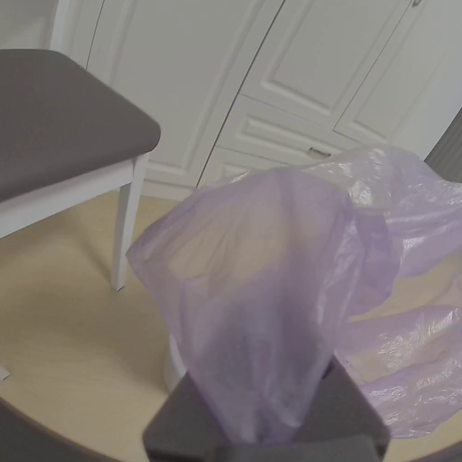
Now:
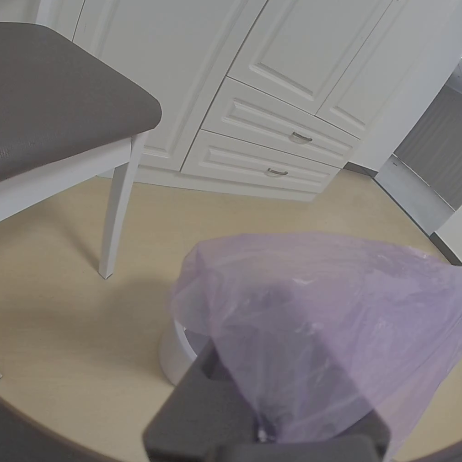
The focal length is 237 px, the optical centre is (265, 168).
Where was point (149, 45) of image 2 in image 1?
[161, 66]
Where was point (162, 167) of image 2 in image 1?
[179, 183]
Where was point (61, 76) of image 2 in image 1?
[65, 102]
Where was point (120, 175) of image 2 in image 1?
[125, 194]
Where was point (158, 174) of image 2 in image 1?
[175, 190]
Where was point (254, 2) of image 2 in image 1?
[263, 19]
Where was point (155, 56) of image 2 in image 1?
[168, 76]
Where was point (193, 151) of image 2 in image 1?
[209, 167]
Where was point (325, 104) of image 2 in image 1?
[342, 118]
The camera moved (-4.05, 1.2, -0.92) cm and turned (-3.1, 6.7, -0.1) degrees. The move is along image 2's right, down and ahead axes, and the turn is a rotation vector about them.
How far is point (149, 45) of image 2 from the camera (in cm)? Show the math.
Match in image 1: (161, 66)
Lens distortion: too large to triangulate
Estimated depth ~ 49.9 cm
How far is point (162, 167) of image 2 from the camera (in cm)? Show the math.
Match in image 1: (179, 183)
Lens distortion: too large to triangulate
Estimated depth ~ 75.4 cm
